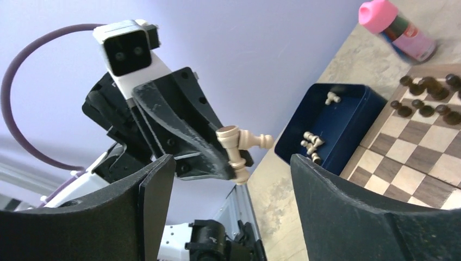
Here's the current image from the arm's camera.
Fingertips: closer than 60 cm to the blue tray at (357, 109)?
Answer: Yes
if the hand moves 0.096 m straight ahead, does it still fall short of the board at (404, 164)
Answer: No
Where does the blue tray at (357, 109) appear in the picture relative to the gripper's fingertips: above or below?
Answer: Above
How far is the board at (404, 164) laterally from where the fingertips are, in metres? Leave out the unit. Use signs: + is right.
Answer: 0.214
